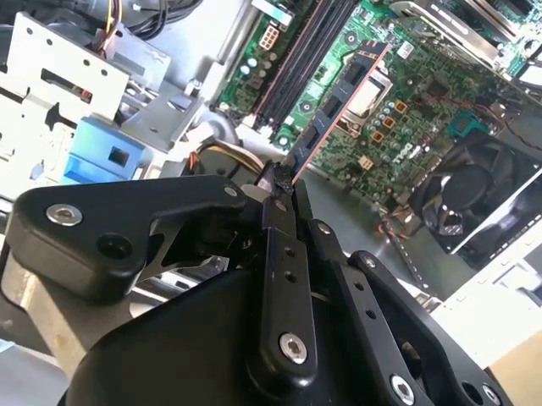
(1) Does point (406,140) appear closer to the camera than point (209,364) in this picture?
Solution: Nope
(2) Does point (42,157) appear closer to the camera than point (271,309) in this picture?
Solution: Nope
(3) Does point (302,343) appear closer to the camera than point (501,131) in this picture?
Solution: Yep
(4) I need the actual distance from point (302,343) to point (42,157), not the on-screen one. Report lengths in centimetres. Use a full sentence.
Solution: The estimated distance from point (42,157) to point (302,343) is 22.2 centimetres.
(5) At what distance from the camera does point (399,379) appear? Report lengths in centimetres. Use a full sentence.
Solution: Point (399,379) lies at roughly 6.5 centimetres from the camera.
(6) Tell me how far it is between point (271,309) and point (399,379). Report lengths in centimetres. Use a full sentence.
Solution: Point (399,379) lies at a distance from point (271,309) of about 2.8 centimetres.
